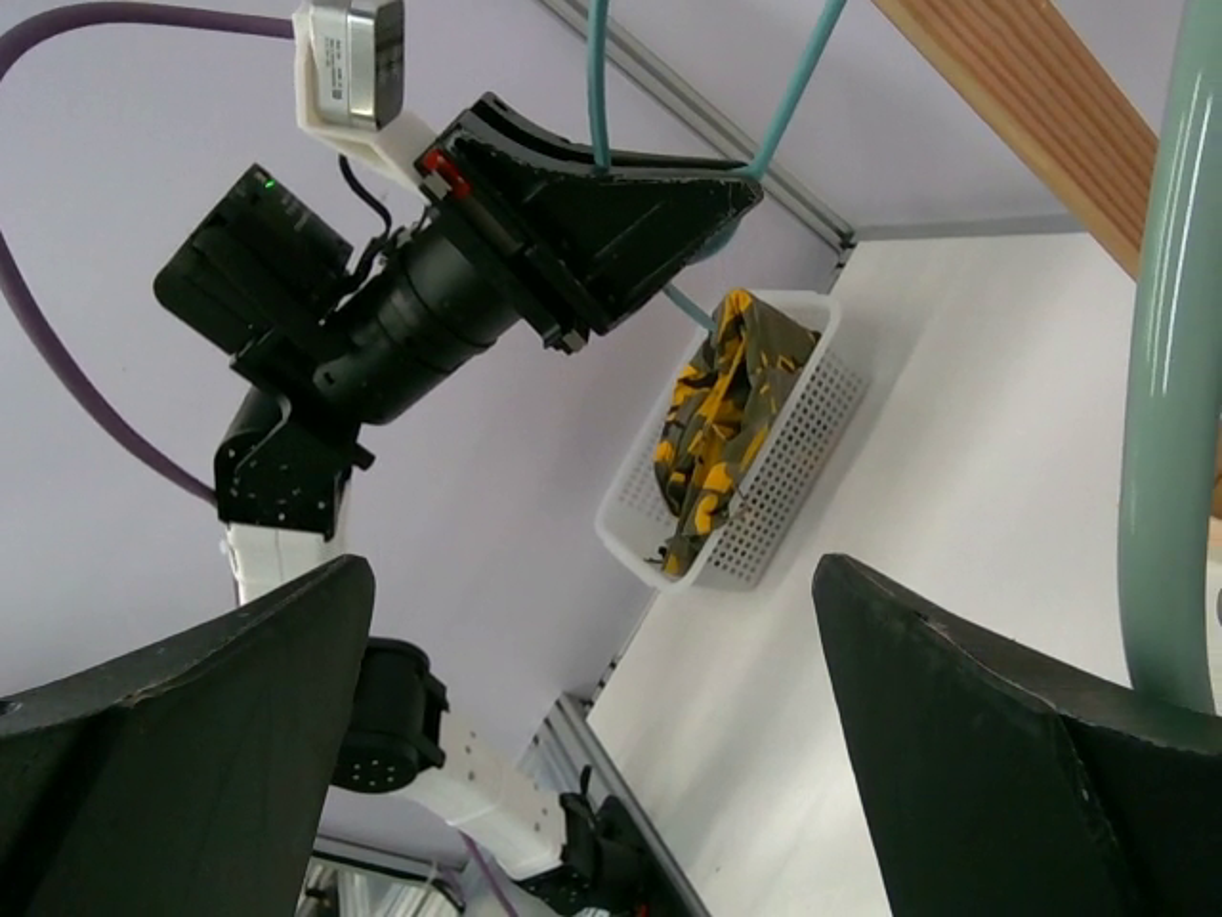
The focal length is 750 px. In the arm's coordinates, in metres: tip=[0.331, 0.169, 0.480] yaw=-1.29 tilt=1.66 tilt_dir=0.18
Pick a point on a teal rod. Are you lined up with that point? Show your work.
Teal rod: at (1177, 319)
Where the gripper would land if it went straight down: right of the image
Offset right in the image ≈ 0.098 m, after correcting for the viewing angle (in raw pixels, the point is left of the landing spot)
Offset up in the image ≈ -0.022 m
Image right, in the arm's axes = (cos(yaw), sin(yaw)) = (cos(-1.29), sin(-1.29)) = (0.277, -0.961)
Image up, in the arm's axes = (-sin(yaw), cos(yaw)) = (0.961, 0.277)
Move = offset right × image right + offset up × image up = 0.098 × (0.277, -0.961) + (-0.022) × (0.961, 0.277) = (0.006, -0.100) m
Target = tip + move = (0.331, 0.169) + (0.006, -0.100) = (0.337, 0.069) m
Length of the move = √(0.006² + (-0.100)²) = 0.100 m
Lined up (within 0.02 m)? 0.100 ≥ 0.02, so no
